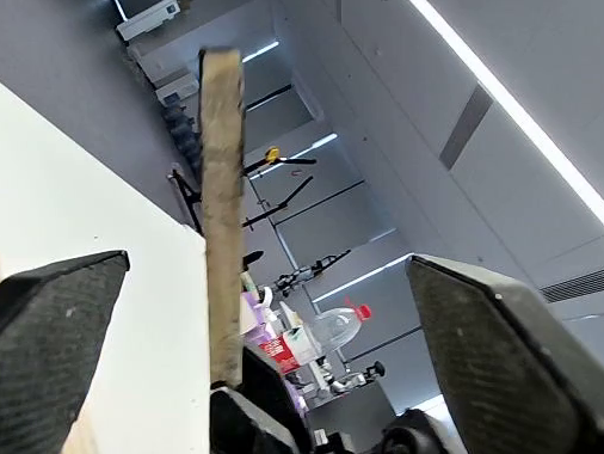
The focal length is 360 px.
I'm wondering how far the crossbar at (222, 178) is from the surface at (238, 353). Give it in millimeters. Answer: It comes to 61 millimeters.
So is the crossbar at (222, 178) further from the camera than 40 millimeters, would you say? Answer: yes
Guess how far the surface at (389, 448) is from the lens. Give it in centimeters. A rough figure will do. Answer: Depth: 17 centimeters.
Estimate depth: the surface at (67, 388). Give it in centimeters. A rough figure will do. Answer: Around 7 centimeters.
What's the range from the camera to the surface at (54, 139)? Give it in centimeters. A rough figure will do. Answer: The depth is 46 centimeters.
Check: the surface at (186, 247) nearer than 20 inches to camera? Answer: no
